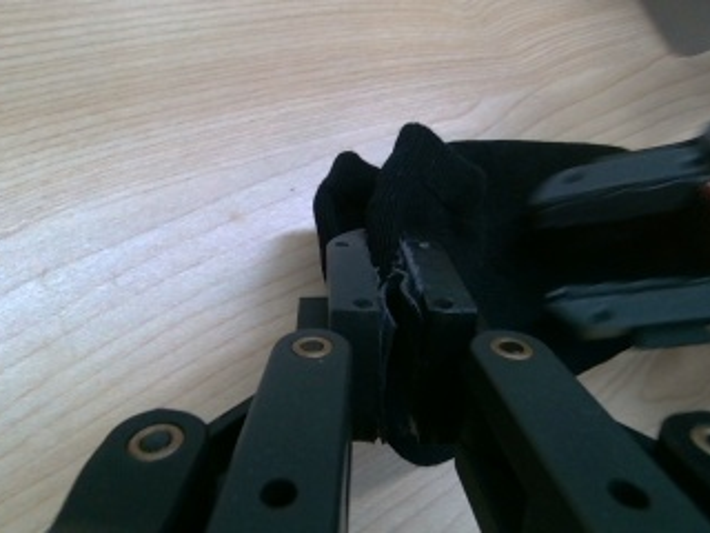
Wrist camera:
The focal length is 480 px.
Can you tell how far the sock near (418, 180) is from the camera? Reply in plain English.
10.3 centimetres.
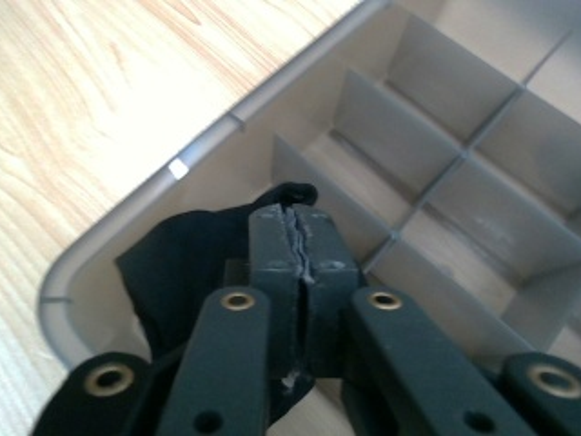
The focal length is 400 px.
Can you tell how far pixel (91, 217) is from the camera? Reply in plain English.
21.6 centimetres.
